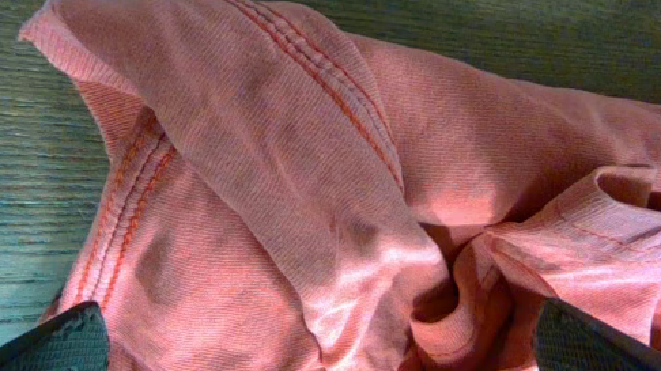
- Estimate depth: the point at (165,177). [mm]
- 90 millimeters
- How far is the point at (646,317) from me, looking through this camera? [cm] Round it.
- 13 centimeters
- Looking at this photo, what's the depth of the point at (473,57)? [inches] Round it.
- 5 inches
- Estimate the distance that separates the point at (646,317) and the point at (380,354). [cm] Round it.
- 8 centimeters
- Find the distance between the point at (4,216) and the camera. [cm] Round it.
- 11 centimeters
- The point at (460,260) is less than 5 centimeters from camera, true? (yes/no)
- no
